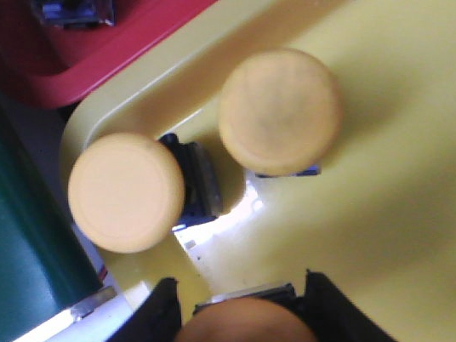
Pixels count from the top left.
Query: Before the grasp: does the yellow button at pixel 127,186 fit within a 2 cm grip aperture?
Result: No.
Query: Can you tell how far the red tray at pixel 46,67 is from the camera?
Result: 20.3 cm.
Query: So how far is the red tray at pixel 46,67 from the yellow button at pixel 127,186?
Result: 10.7 cm.
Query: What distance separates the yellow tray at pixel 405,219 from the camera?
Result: 19.7 cm.
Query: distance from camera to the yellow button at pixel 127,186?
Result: 13.4 cm.
